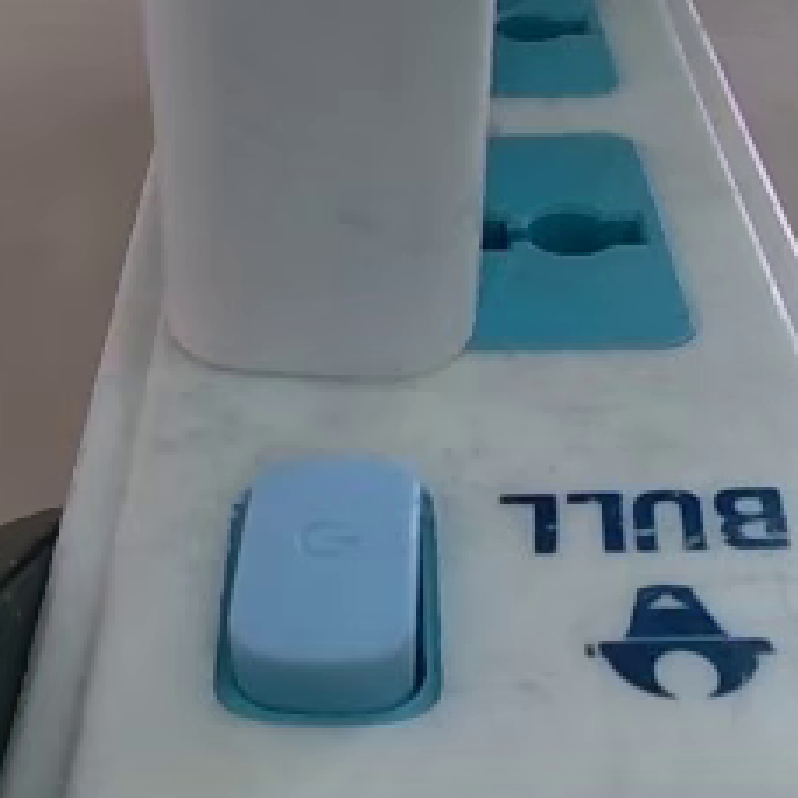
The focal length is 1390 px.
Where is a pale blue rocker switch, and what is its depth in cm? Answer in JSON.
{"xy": [323, 596], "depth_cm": 8.2}
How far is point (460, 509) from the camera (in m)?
0.092
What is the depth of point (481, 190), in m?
0.100
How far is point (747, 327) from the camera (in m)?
0.106
